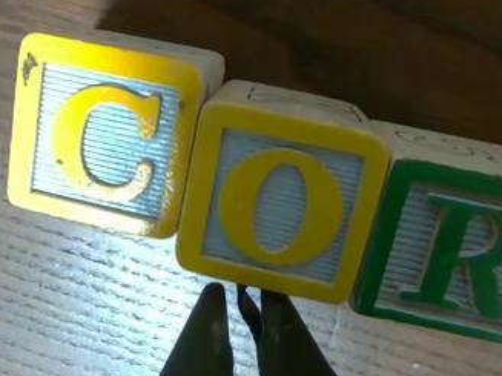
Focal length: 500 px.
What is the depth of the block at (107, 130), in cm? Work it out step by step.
Real span ≈ 2.9 cm
Edge pixels: (14, 113), (191, 146)
Apparent span = √((191 - 14)² + (146 - 113)²) = 180 px
Distance = focal length × real span / apparent span = 500 × 2.9 / 180 = 8.1 cm
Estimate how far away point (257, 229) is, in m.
0.079
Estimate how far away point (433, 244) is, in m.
0.077
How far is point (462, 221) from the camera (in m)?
0.076
